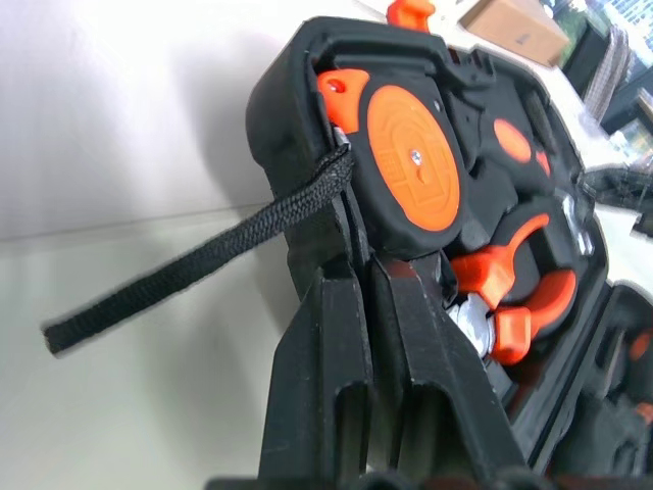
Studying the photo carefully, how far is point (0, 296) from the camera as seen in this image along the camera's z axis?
0.287ft

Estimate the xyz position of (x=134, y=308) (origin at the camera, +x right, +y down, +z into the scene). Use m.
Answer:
(-0.036, 0.011, 0.075)

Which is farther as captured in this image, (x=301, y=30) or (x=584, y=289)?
(x=584, y=289)

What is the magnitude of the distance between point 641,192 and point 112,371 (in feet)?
1.046

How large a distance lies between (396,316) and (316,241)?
36 millimetres

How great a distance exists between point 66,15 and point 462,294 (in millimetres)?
166

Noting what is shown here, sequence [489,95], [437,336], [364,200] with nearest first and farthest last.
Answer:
[437,336] < [364,200] < [489,95]

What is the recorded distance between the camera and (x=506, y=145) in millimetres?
185

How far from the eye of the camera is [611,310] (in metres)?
0.214

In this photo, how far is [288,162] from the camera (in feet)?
0.326

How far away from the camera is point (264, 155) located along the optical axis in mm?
106

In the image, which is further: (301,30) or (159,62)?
(159,62)

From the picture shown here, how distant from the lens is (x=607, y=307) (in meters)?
0.209

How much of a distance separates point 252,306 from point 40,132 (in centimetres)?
7.8

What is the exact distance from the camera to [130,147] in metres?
0.125

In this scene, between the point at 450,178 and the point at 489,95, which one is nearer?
the point at 450,178

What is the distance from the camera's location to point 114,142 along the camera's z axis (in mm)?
123

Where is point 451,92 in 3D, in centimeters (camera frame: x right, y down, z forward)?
(5.2, -6.4, 16.5)

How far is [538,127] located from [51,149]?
0.237 metres

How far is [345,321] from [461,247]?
0.096 meters

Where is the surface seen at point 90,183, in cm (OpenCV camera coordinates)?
(-6.7, -1.8, 11.3)

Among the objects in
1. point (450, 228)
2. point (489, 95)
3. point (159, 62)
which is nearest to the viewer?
point (450, 228)

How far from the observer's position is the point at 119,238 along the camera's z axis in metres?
0.110
